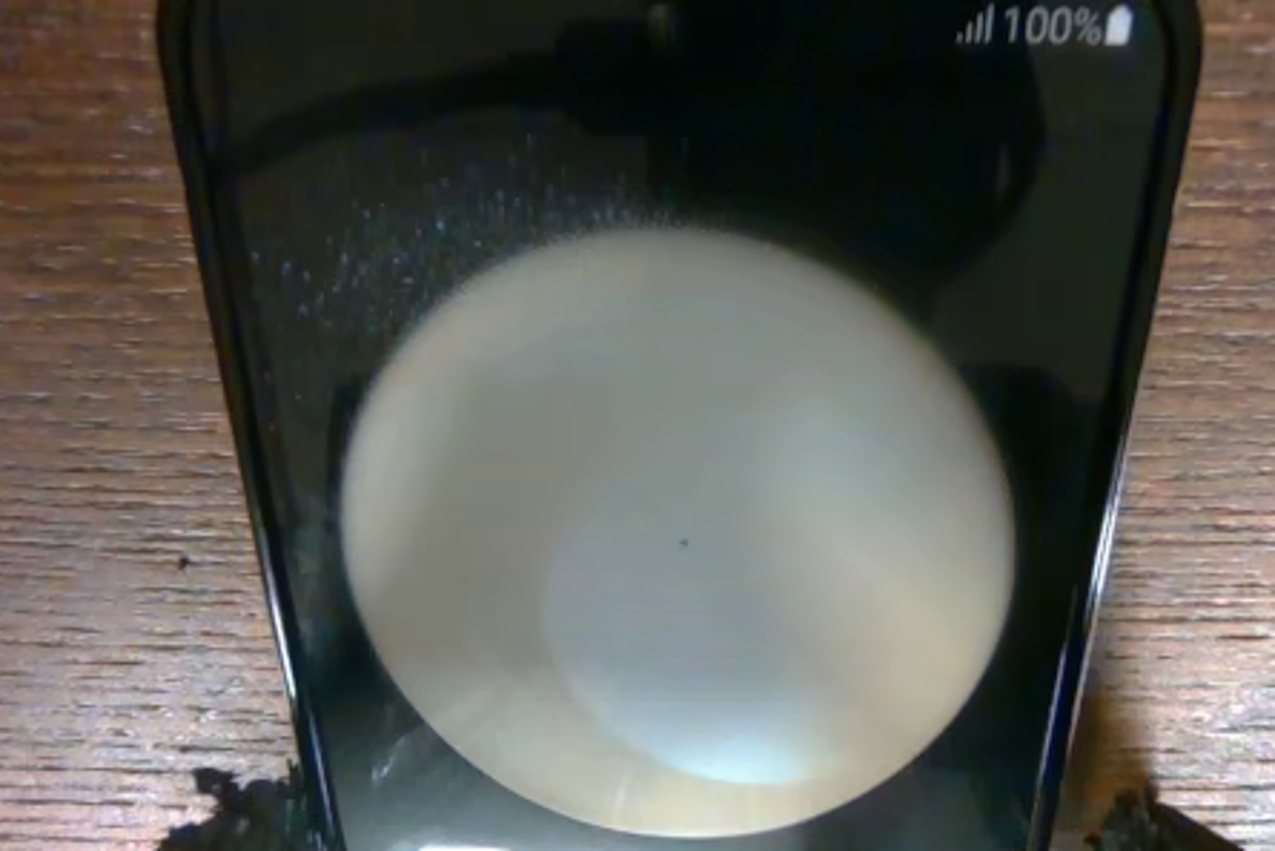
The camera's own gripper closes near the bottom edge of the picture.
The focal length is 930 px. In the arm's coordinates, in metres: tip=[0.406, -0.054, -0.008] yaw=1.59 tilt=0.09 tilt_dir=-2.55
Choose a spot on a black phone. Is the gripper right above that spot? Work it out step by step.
Black phone: pixel (929, 141)
Where the gripper would land: (729, 846)
Offset right in the picture ≈ 0.014 m
Offset up in the picture ≈ 0.067 m
Picture right, in the arm's axes = (cos(yaw), sin(yaw)) = (cos(1.59), sin(1.59)) = (-0.019, 1.000)
Picture up, in the arm's axes = (-sin(yaw), cos(yaw)) = (-1.000, -0.019)
Move = offset right × picture right + offset up × picture up = 0.014 × (-0.019, 1.000) + 0.067 × (-1.000, -0.019) = (-0.067, 0.013) m
Target = tip + move = (0.406, -0.054) + (-0.067, 0.013) = (0.339, -0.041) m
Length of the move = √((-0.067)² + 0.013²) = 0.068 m
Lined up (within 0.02 m)? 0.068 ≥ 0.02, so no
